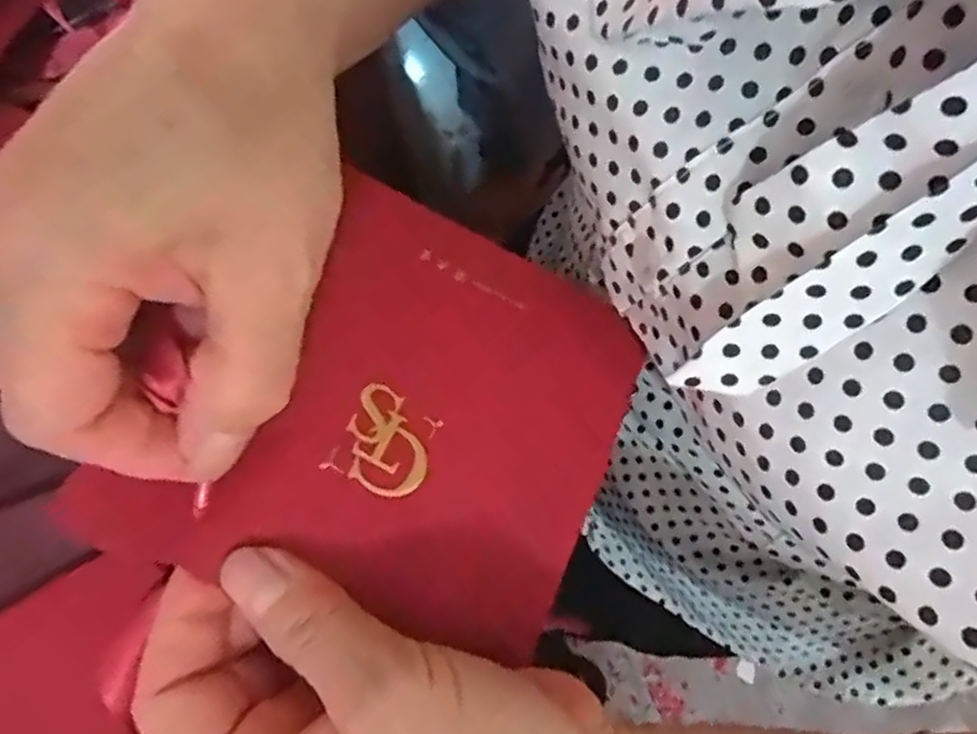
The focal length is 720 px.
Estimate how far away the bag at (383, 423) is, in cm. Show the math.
Opposite edges: (57, 506), (641, 352)
True size: about 18.1 cm
Size in the image = sqrt((641 - 57)^2 + (506 - 352)^2) = 604 px
Distance from the camera = focal length * true size / size in the image = 720 * 18.1 / 604 = 21.6 cm
